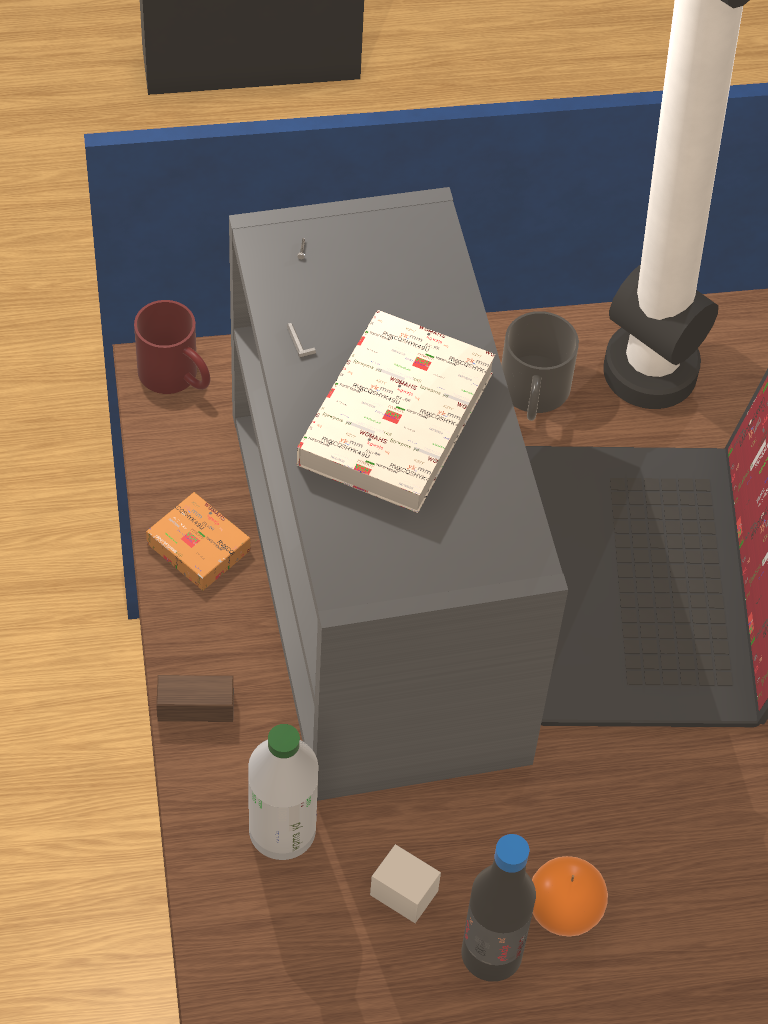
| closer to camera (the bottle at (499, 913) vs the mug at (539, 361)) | the bottle |
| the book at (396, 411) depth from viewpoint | 2.21 m |
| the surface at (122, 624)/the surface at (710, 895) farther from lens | the surface at (122, 624) |
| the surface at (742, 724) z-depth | 2.45 m |
